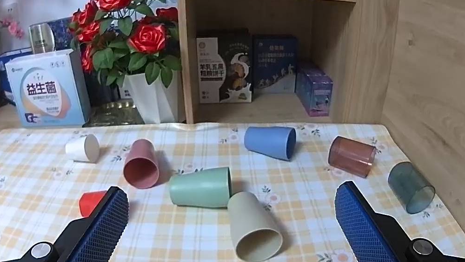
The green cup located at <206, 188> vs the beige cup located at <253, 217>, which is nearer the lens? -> the beige cup
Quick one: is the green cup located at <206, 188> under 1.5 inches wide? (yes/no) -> no
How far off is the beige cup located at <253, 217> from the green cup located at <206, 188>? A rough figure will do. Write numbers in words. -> four inches
